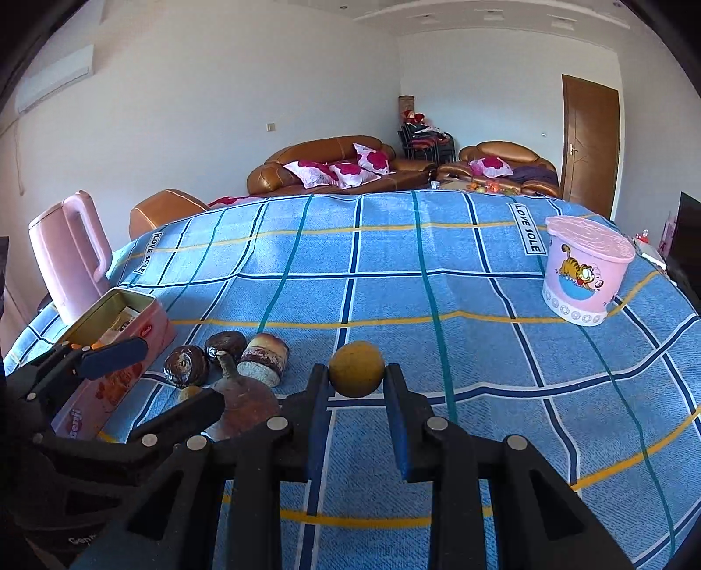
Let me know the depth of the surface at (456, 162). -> 3065 mm from the camera.
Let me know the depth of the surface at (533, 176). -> 2372 mm from the camera.
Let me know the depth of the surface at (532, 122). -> 2451 mm from the camera.
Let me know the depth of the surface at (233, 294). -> 280 mm from the camera.
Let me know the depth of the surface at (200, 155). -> 1830 mm from the camera.
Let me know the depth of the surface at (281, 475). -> 62 mm from the camera.
